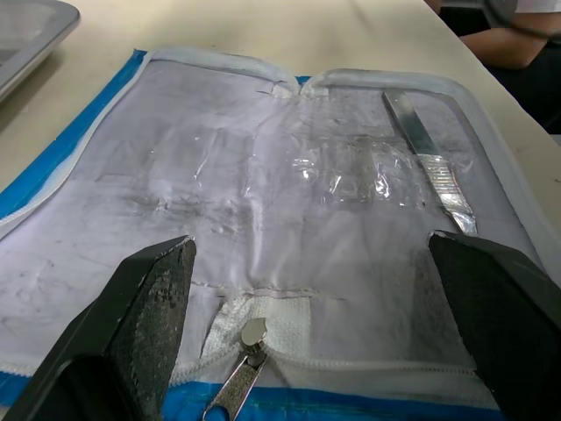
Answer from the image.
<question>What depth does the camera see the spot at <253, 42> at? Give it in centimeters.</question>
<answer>24.0 cm</answer>
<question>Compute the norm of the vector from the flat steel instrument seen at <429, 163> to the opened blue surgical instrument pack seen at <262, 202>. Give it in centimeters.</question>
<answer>7.0 cm</answer>
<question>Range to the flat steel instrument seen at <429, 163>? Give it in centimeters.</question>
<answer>13.8 cm</answer>
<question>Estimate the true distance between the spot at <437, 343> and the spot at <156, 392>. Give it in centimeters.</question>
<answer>6.9 cm</answer>
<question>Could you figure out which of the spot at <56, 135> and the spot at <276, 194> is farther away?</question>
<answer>The spot at <56, 135></answer>
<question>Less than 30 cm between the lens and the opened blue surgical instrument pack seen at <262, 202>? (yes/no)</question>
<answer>Yes</answer>
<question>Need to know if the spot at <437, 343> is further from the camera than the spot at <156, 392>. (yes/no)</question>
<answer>Yes</answer>
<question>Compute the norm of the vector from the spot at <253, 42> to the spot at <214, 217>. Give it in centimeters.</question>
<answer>17.0 cm</answer>
